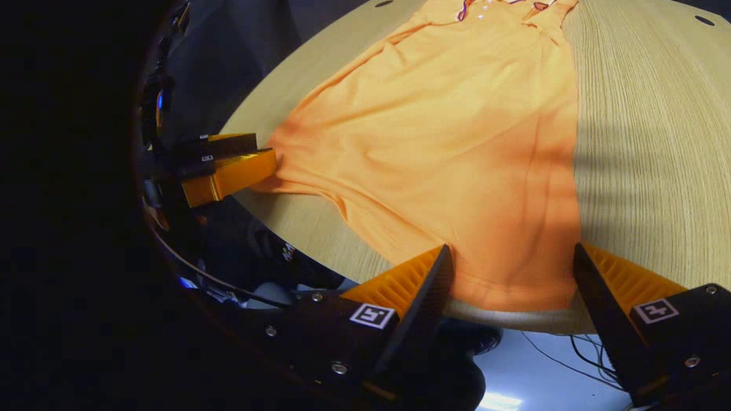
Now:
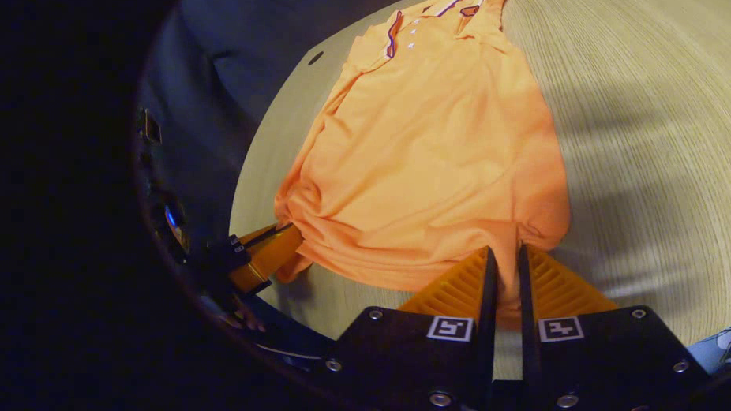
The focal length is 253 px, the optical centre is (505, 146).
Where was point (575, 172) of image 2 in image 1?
[582, 133]
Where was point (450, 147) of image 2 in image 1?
[490, 91]
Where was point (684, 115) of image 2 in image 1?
[679, 125]
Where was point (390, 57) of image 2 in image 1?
[459, 20]
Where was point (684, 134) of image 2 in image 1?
[674, 136]
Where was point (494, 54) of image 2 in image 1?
[549, 42]
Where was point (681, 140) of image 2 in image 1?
[671, 139]
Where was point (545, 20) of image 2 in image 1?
[598, 33]
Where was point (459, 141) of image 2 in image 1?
[499, 89]
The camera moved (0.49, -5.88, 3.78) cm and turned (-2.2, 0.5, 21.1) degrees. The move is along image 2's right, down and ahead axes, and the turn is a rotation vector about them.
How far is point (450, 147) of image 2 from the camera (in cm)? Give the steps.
In image 1: (490, 91)
Lens distortion: too large to triangulate
Depth ≈ 19.3 cm
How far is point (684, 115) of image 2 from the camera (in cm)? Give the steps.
In image 1: (679, 125)
Lens distortion: too large to triangulate
Depth ≈ 15.5 cm
